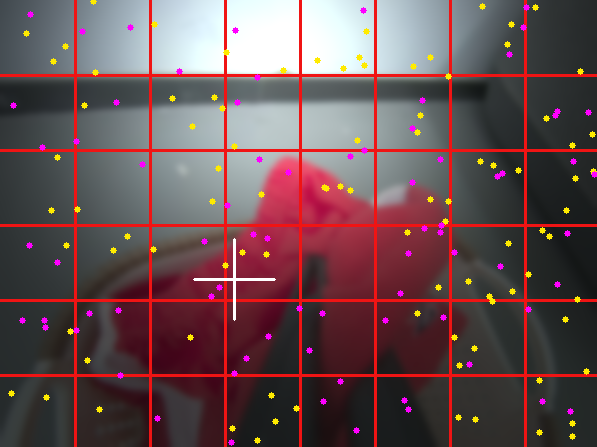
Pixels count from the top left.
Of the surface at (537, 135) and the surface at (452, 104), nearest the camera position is the surface at (537, 135).
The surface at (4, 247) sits three hundred twenty millimetres from the camera.
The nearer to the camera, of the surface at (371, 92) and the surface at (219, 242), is the surface at (219, 242).
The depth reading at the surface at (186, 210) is three hundred seventy-three millimetres.
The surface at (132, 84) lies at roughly four hundred three millimetres from the camera.
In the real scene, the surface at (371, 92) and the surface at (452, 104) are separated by one hundred ninety-two millimetres, point to point.
